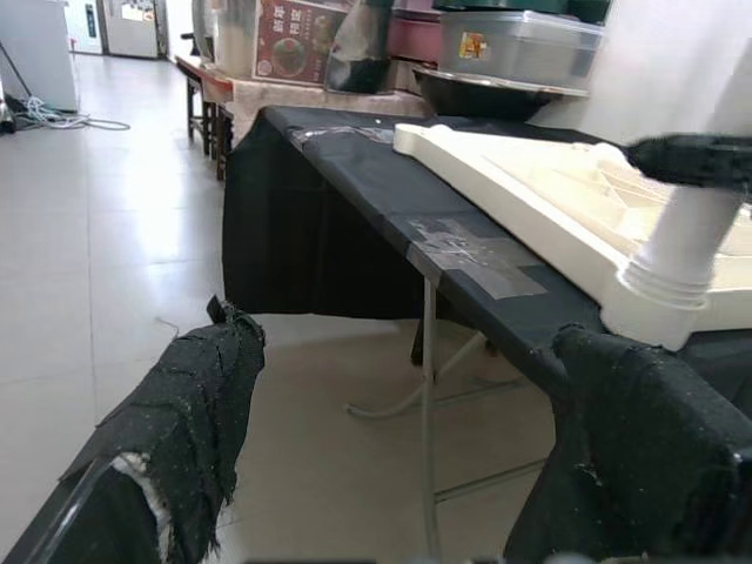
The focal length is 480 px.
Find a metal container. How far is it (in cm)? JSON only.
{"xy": [518, 48], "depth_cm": 108.4}
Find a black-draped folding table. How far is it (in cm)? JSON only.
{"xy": [353, 188], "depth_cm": 57.2}
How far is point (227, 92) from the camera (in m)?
1.22
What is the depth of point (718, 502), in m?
0.06
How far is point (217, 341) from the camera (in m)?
0.08
